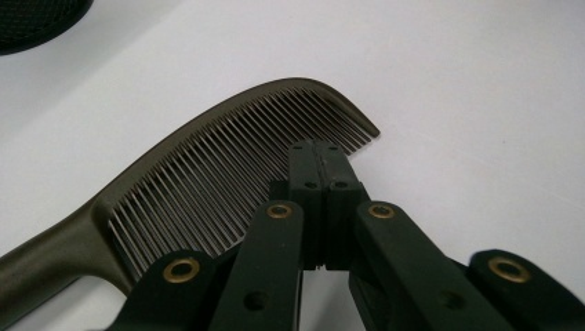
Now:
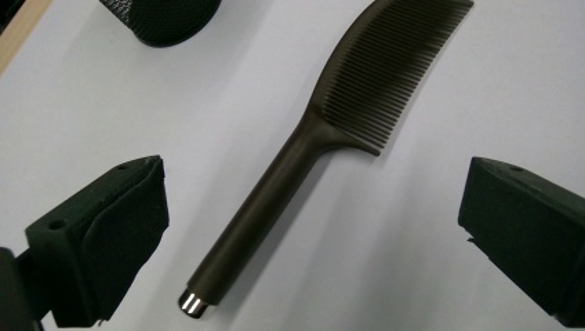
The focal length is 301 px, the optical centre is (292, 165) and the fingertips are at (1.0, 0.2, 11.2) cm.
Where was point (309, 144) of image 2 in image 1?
[58, 261]
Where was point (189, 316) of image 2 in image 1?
out of view
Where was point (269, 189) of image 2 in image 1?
out of view
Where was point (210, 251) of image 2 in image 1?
out of view
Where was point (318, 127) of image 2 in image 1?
[85, 239]
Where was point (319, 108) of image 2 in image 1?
[103, 213]
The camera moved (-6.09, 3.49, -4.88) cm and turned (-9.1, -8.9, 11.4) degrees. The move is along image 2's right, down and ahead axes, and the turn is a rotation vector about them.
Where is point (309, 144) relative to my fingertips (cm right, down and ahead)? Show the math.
In image 1: (58, 261)
Lens distortion: small
Corrected for the turn = (58, 261) rotated by (9.1, 8.9, -11.4) degrees = (149, 238)
Disparity in x = 149 − 309 = -160 px
Pixels from centre = 149 − 292 = -143 px
Depth = (focal length × move right − pixels from centre × move ahead) / disparity = (301 × (-6.09) − (-143) × (-4.88)) / (-160) = (-1833.09 − 697.84) / (-160) = -2530.93 / (-160) = 15.8 cm
Right of the camera = (x − centre x) × depth / focal length = (309 − 292) × 15.8 / 301 = 0.9 cm
Down from the camera = (y − centre y) × depth / focal length = (144 − 165) × 15.8 / 301 = -1.1 cm
Offset = (right, down, depth) − fingertips = (0.9, -1.1, 15.8) − (1.0, 0.2, 11.2) = (-0.1, -1.3, 4.6) cm
Would the fingertips close on that exact spot? no
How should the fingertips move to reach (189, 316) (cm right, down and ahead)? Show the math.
In image 1: out of view, so can't triangulate
Depth ≈ 15.1 cm
Right of the camera = (x − centre x) × depth / focal length = (189 − 292) × 15.1 / 301 = -5.2 cm
Down from the camera = (y − centre y) × depth / focal length = (316 − 165) × 15.1 / 301 = 7.6 cm
Offset = (right, down, depth) − fingertips = (-5.2, 7.6, 15.1) − (1.0, 0.2, 11.2) = (-6.2, 7.4, 3.9) cm
Would the fingertips close on that exact spot? no
